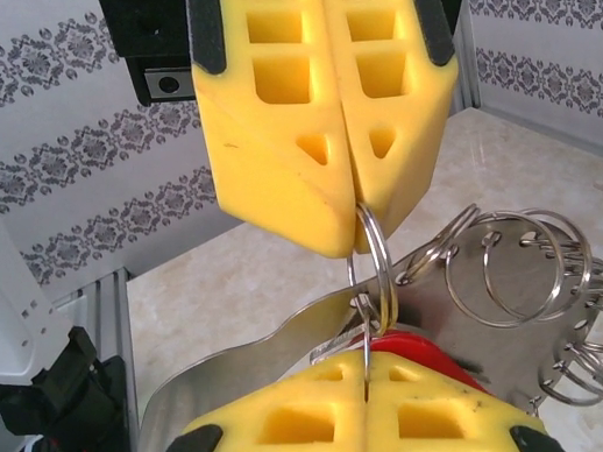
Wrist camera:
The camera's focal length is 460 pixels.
- what depth is the key located at (406,347) at
- 10.0cm
- Lateral shift needed to align the end effector with the key located at (406,347)?
- 0.8cm to the right
